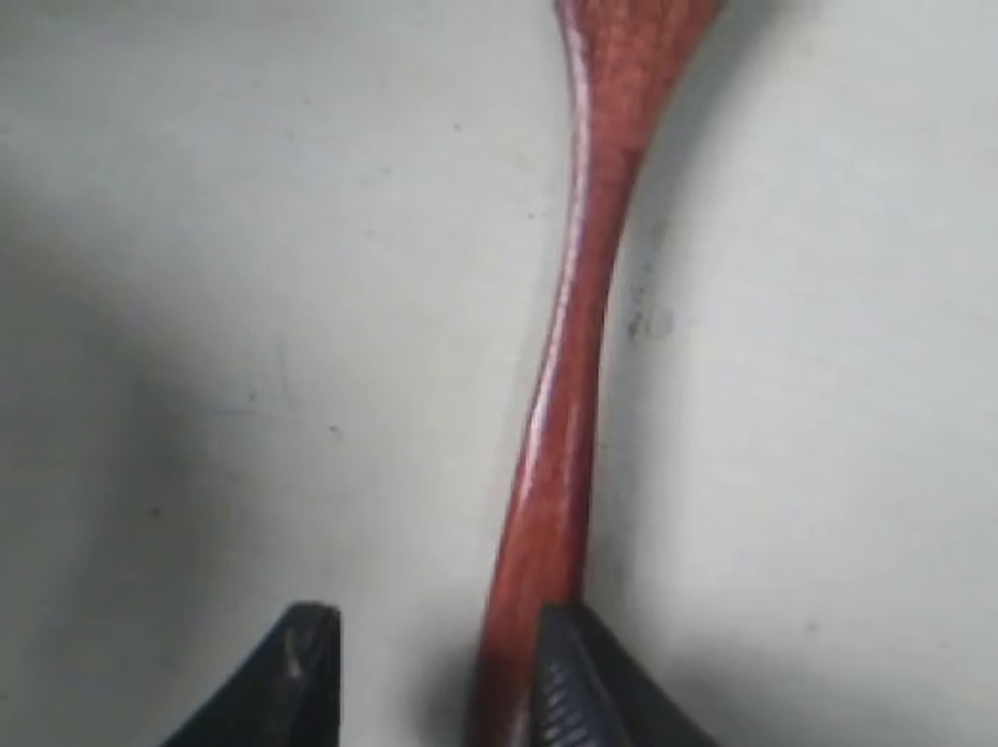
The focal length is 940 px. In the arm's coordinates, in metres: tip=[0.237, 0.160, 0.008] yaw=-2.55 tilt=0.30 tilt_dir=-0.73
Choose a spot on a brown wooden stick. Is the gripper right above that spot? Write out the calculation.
Brown wooden stick: pixel (629, 46)
Going straight down, the gripper lands at: (450, 625)
Error right in the image ≈ 0.022 m
Error up in the image ≈ 0.081 m
Image right, in the arm's axes = (cos(yaw), sin(yaw)) = (cos(-2.55), sin(-2.55)) = (-0.830, -0.558)
Image up, in the arm's axes = (-sin(yaw), cos(yaw)) = (0.558, -0.830)
Move = error right × image right + error up × image up = 0.022 × (-0.830, -0.558) + 0.081 × (0.558, -0.830) = (0.027, -0.080) m
Target = tip + move = (0.237, 0.160) + (0.027, -0.080) = (0.264, 0.080) m
Distance to move = √(0.027² + (-0.080)²) = 0.084 m
Lined up (within 0.02 m)? 0.084 ≥ 0.02, so no
